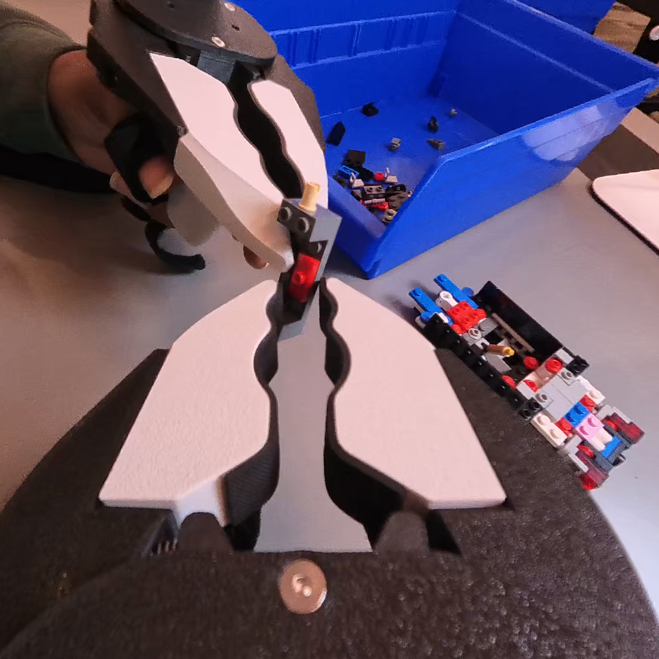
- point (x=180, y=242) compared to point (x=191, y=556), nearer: Point (x=191, y=556)
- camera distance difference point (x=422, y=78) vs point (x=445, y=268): 14.0 centimetres
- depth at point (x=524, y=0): 51.5 centimetres
